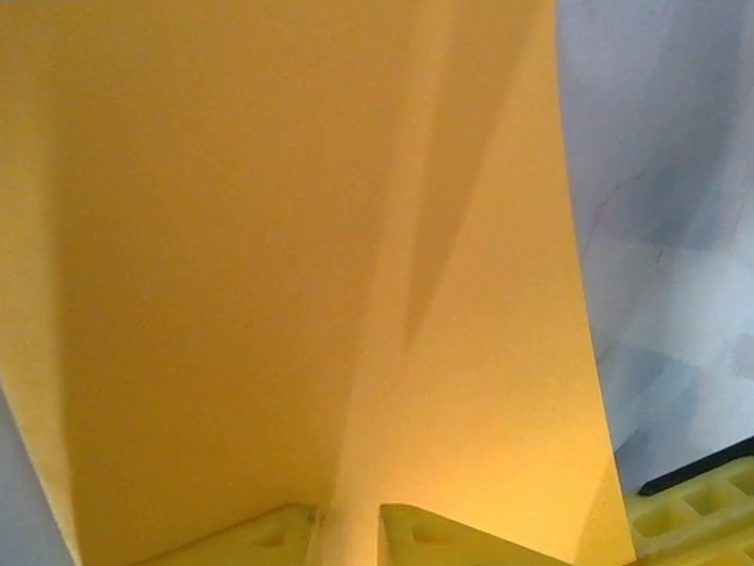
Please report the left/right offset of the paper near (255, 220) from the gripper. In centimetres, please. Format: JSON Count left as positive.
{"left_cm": 1.2}
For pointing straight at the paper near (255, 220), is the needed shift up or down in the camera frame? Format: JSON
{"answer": "up"}
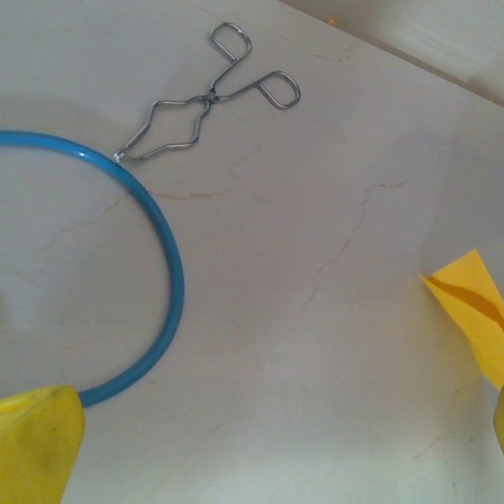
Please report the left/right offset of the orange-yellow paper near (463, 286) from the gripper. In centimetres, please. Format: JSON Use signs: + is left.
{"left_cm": -15.3}
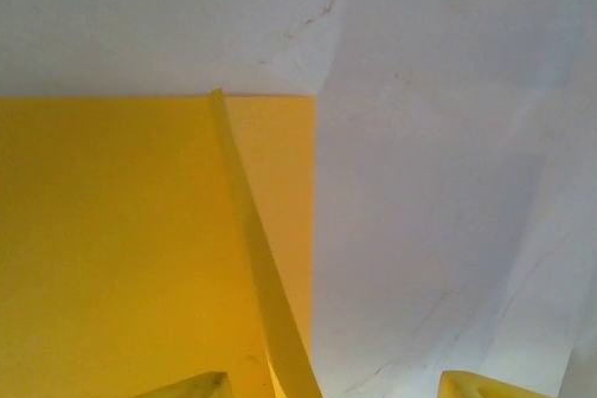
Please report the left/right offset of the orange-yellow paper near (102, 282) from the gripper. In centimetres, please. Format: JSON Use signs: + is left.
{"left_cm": 5.4}
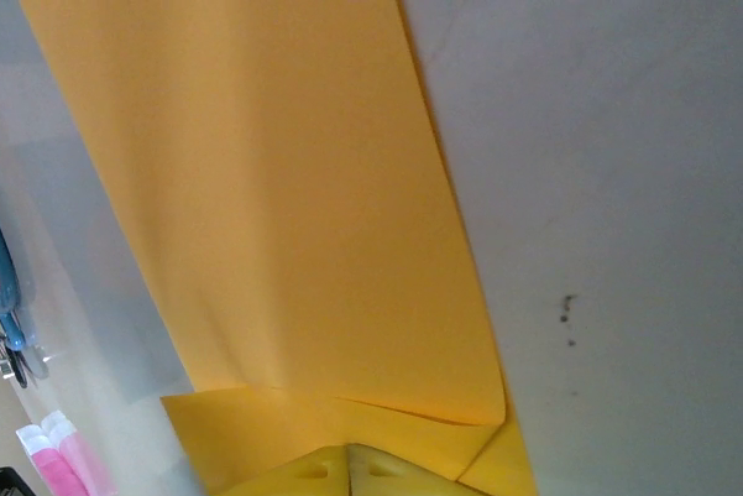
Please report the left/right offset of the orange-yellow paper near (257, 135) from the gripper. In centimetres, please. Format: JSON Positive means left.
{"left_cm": 1.5}
